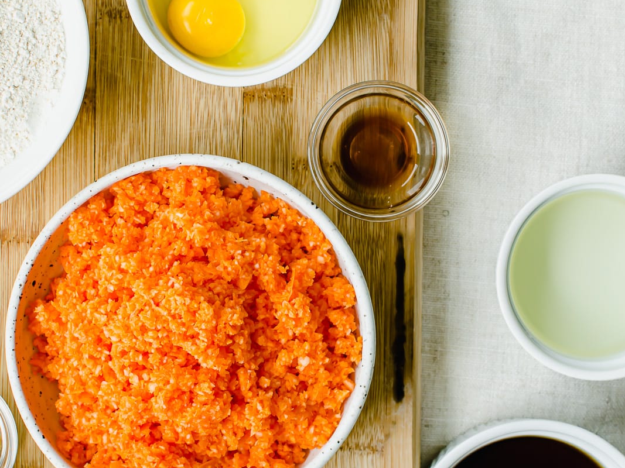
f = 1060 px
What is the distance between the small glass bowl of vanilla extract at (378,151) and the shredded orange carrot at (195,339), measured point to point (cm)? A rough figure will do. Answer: roughly 12 centimeters
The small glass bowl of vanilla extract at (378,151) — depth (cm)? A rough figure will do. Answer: 46 centimeters.
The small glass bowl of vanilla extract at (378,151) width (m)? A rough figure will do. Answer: 0.06 meters, roughly.
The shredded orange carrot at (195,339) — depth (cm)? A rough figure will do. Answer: 39 centimeters from the camera.
